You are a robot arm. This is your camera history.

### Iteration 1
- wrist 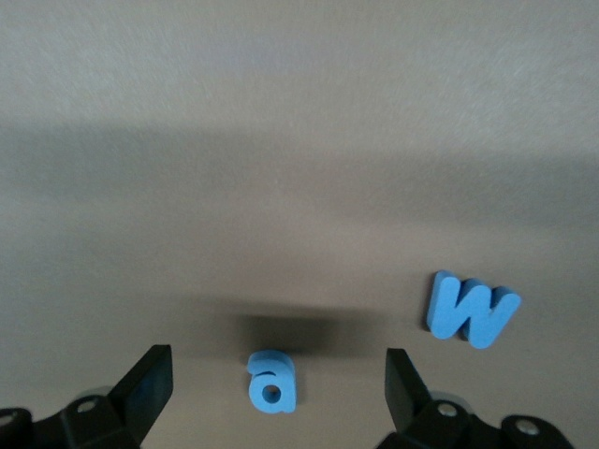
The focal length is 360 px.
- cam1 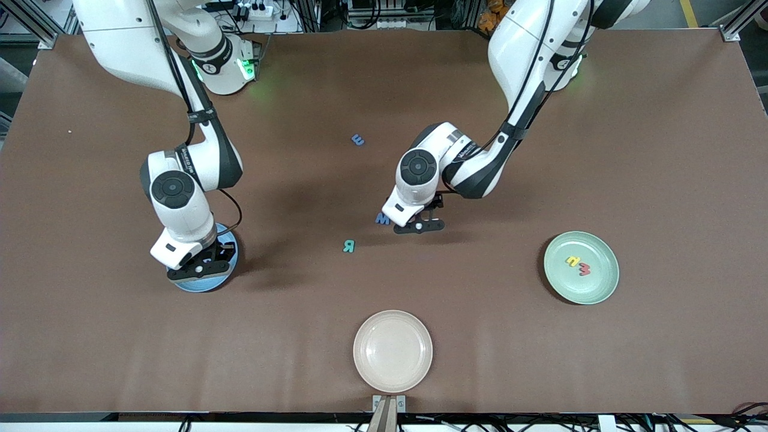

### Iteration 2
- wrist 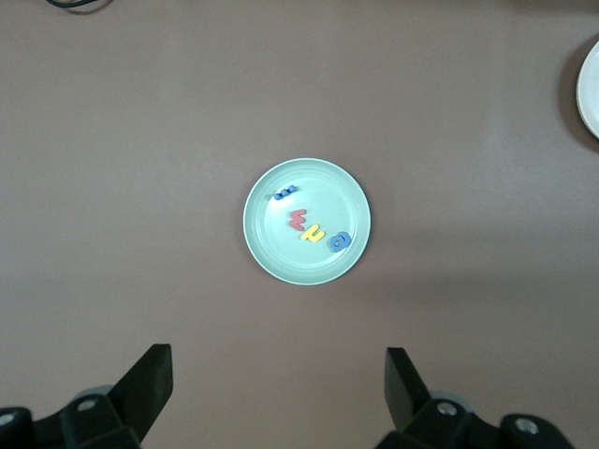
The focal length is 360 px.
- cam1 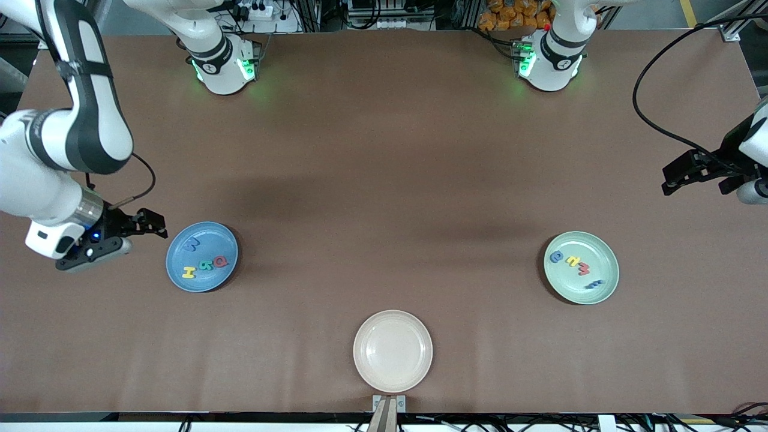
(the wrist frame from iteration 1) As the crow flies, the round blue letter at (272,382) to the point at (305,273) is 2.3 inches.
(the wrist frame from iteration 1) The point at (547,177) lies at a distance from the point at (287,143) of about 4.5 inches.
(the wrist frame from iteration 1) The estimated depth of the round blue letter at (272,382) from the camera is 7.2 inches.
